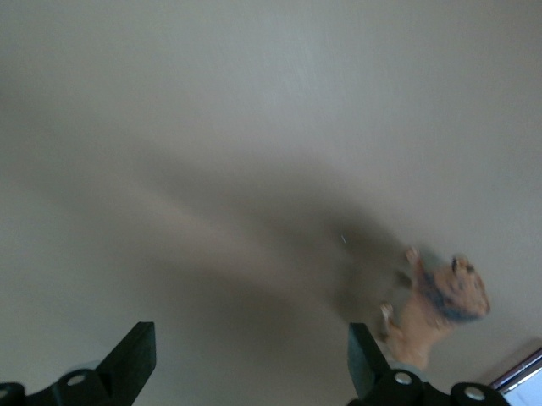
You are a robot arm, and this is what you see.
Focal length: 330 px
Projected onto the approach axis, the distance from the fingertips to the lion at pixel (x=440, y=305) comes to 0.039 m.
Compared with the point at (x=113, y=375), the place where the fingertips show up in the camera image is higher.
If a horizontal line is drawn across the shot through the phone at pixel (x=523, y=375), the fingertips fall above it.
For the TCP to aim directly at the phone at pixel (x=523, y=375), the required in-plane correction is 0.214 m right and 0.084 m down.
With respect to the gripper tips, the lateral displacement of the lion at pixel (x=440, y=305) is 0.114 m right.
